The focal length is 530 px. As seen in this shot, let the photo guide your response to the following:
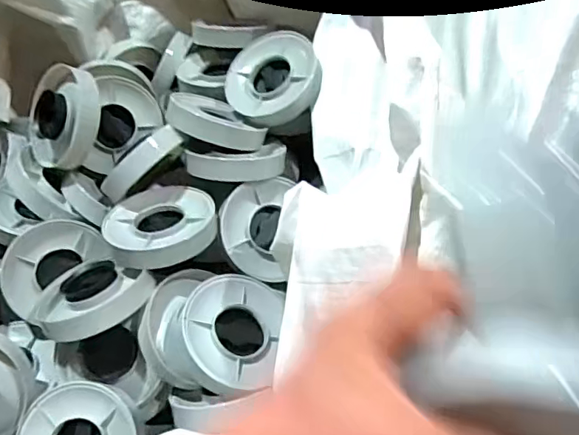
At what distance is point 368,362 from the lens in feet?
0.651

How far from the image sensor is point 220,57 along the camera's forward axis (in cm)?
102.1

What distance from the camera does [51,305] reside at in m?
0.720

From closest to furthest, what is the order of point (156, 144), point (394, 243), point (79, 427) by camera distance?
point (394, 243) < point (79, 427) < point (156, 144)

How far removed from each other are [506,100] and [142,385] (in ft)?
1.870

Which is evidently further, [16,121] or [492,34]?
[16,121]

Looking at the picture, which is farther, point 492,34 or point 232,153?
point 232,153

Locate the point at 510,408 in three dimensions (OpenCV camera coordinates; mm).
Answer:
(77, 66, 184)

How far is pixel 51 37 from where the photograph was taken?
43.56 inches

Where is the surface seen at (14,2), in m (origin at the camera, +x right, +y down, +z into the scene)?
(-0.500, -0.390, 0.953)

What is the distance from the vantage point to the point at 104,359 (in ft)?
2.278

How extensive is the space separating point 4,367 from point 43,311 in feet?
0.272

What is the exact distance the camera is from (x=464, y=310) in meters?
0.212

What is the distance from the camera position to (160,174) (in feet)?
2.832

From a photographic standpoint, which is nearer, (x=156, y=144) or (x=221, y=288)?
(x=221, y=288)

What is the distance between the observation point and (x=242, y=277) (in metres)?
0.713

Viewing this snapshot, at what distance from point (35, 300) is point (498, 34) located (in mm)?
711

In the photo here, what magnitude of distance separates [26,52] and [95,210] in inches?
19.83

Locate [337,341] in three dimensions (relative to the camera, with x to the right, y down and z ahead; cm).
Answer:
(1.9, 4.8, 20.3)

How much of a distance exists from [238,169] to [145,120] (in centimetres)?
20.2

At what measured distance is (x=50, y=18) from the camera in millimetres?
991

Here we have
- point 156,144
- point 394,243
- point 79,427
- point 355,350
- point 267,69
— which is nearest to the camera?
point 355,350

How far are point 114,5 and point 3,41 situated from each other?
0.263 m
